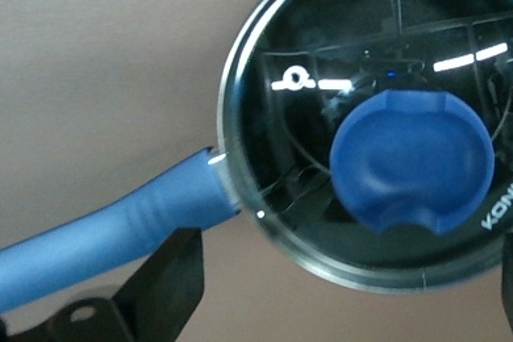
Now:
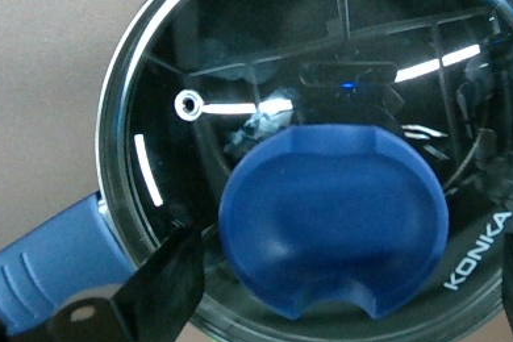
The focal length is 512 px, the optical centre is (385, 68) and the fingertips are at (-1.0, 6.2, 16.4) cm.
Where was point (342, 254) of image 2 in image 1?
[416, 186]
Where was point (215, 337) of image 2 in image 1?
[300, 261]
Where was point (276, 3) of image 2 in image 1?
[340, 4]
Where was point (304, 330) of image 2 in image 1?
[369, 261]
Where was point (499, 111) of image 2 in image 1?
out of view
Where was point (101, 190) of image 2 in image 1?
[220, 143]
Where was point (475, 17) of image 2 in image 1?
[504, 20]
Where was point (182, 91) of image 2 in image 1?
[290, 67]
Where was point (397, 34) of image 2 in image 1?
[439, 32]
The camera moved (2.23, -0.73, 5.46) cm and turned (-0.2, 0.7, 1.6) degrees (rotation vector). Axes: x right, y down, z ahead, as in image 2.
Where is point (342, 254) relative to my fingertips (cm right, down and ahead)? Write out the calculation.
Same point in image 1: (416, 186)
Lens distortion: small
Without the rotation = (416, 186) rotated by (0.2, -0.7, -1.6) degrees = (413, 183)
Disparity in x = 413 - 342 = 71 px
Pixels from centre = 413 - 385 = 28 px
Depth = (focal length × move right - pixels from centre × move ahead) / disparity = (512 × 2.23 - 28 × 5.46) / 71 = (1141.76 - 152.88) / 71 = 988.88 / 71 = 13.9 cm
Right of the camera = (x - centre x) × depth / focal length = (342 - 385) × 13.9 / 512 = -1.2 cm
Down from the camera = (y - centre y) × depth / focal length = (254 - 68) × 13.9 / 512 = 5.0 cm
From the fingertips = (right, down, depth) - fingertips = (-1.2, 5.0, 13.9) - (-1.0, 6.2, 16.4) = (-0.2, -1.2, -2.5) cm
Between the fingers? maybe
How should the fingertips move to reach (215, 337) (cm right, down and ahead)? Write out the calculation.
Same point in image 1: (300, 261)
Lens distortion: small
Without the rotation = (300, 261) rotated by (0.2, -0.7, -1.6) degrees = (299, 262)
Disparity in x = 299 - 215 = 84 px
Pixels from centre = 299 - 385 = -86 px
Depth = (focal length × move right - pixels from centre × move ahead) / disparity = (512 × 2.23 - (-86) × 5.46) / 84 = (1141.76 - (-469.56)) / 84 = 1611.32 / 84 = 19.2 cm
Right of the camera ≈ -6.5 cm
Down from the camera ≈ 10.2 cm
From the fingertips = (right, down, depth) - fingertips = (-6.5, 10.2, 19.2) - (-1.0, 6.2, 16.4) = (-5.5, 4.0, 2.8) cm
Between the fingers? no
